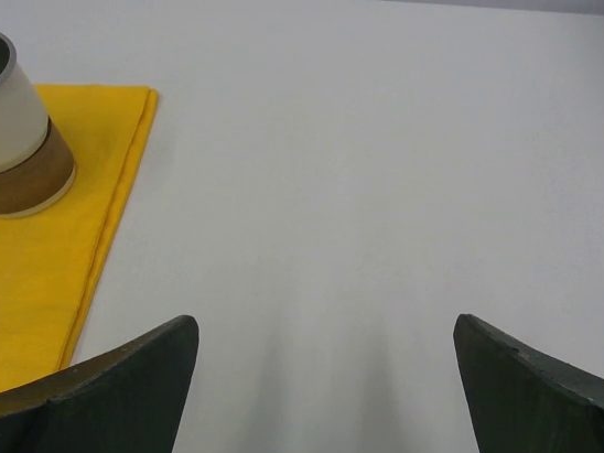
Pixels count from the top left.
Is the gap between the fingertips and the cup near (x=12, y=132) smaller than 10 cm? Return a boolean. false
